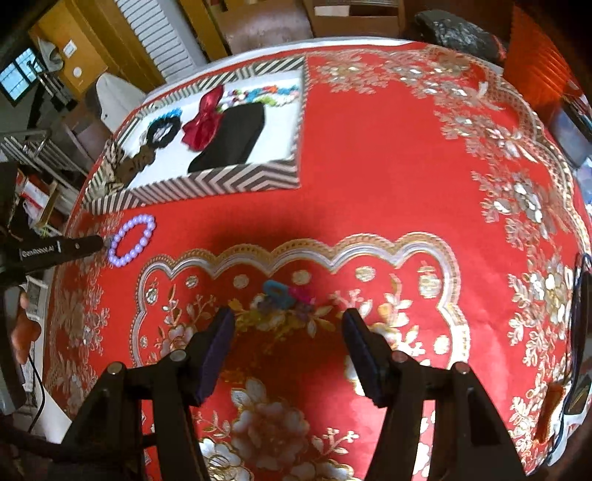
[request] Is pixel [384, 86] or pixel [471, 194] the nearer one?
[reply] pixel [471, 194]
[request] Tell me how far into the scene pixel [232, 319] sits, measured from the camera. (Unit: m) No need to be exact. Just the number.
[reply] 0.11
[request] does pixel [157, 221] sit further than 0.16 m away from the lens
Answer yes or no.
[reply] Yes.
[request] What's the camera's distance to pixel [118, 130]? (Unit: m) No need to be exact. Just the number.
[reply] 0.40
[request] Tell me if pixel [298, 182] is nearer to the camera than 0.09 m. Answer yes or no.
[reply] No.
